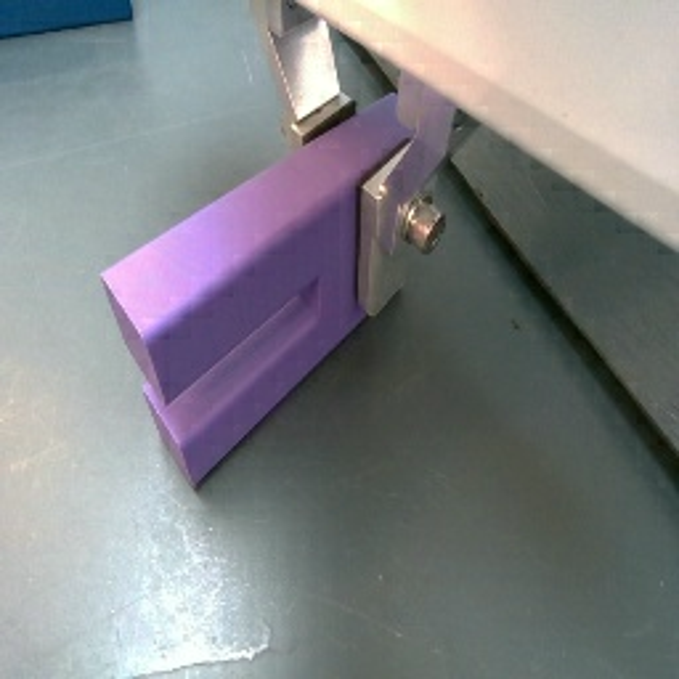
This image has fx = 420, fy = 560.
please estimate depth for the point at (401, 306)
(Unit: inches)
6.6 inches
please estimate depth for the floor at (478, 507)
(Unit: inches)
5.2 inches
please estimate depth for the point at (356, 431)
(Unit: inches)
5.5 inches
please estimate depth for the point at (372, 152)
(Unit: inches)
5.0 inches
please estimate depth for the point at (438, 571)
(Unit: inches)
4.8 inches
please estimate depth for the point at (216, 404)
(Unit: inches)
4.8 inches
